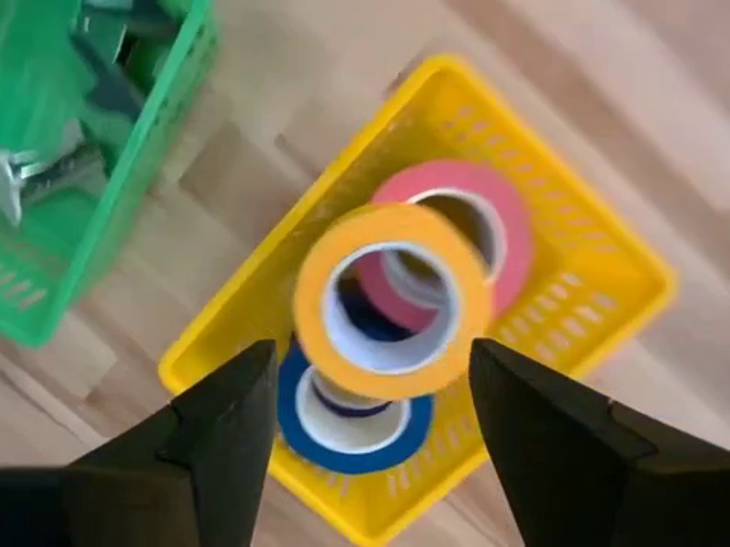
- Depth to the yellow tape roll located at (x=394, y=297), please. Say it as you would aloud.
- eighteen centimetres
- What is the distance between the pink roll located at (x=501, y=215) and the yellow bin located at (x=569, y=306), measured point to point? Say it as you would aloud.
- six centimetres
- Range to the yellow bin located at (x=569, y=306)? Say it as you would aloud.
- twenty centimetres
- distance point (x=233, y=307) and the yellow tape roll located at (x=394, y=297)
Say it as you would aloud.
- seven centimetres
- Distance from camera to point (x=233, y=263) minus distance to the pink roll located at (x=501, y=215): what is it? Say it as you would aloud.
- six centimetres
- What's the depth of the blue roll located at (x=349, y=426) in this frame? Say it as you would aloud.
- twenty centimetres
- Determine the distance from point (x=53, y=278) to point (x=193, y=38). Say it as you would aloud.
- twelve centimetres
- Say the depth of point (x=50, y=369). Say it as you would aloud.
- twenty-four centimetres
